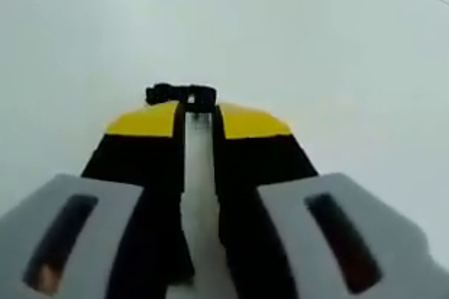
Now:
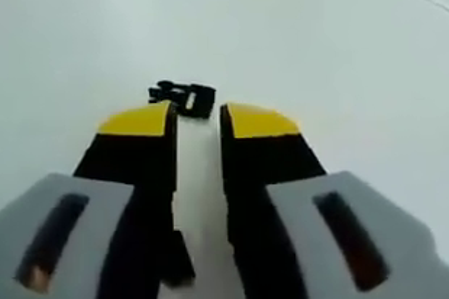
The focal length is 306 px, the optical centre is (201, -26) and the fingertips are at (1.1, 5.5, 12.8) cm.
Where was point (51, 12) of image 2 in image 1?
[58, 1]
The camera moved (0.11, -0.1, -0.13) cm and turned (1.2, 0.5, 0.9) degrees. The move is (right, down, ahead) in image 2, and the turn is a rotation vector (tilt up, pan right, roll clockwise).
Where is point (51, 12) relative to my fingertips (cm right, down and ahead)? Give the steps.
Same point in image 1: (58, 1)
Lens distortion: too large to triangulate
Depth ≈ 22.0 cm
Right of the camera ≈ -11.9 cm
Down from the camera ≈ 3.0 cm
From the fingertips = (right, down, depth) − fingertips = (-11.9, 3.0, 22.0) − (1.1, 5.5, 12.8) = (-13.0, -2.5, 9.2) cm
Between the fingers? no
